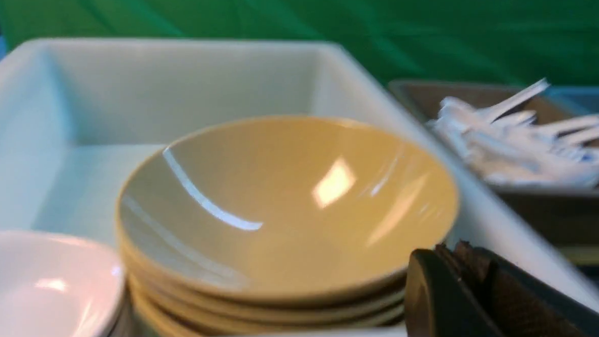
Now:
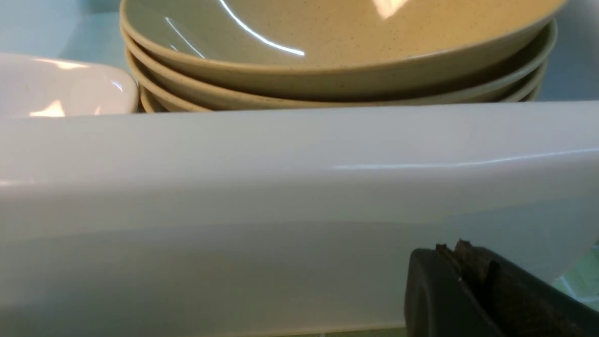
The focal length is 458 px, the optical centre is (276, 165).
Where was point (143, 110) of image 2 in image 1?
[131, 292]
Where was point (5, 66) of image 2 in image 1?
[11, 245]
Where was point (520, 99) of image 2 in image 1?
hidden
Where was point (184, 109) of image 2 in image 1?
[167, 310]
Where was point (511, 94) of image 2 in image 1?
hidden
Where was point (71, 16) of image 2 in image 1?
[60, 151]
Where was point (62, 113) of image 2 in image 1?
[58, 287]
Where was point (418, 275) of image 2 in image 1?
on the gripper
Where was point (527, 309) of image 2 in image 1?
on the gripper
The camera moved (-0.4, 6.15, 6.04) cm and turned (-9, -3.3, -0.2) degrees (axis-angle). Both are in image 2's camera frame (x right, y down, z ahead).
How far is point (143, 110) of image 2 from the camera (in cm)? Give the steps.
In image 1: (131, 292)
Lens distortion: small
With the camera's turn undone = (131, 292) rotated by (9, 3.3, 0.2) degrees = (163, 215)
Shift in y = 215 − 110 = 105 px
Pixels from centre = 215 − 165 = 50 px
Depth = (focal length × move down − pixels from centre × move ahead) ÷ shift = (458 × 6.15 − 50 × 6.04) ÷ 105 = (2816.7 − 302) ÷ 105 = 2514.7 ÷ 105 = 23.9 cm
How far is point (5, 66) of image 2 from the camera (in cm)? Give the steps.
In image 1: (11, 245)
Lens distortion: small
With the camera's turn undone = (11, 245) rotated by (9, 3.3, 0.2) degrees = (48, 170)
Shift in y = 170 − 66 = 104 px
Pixels from centre = 170 − 165 = 5 px
Depth = (focal length × move down − pixels from centre × move ahead) ÷ shift = (458 × 6.15 − 5 × 6.04) ÷ 104 = (2816.7 − 30.2) ÷ 104 = 2786.5 ÷ 104 = 26.8 cm
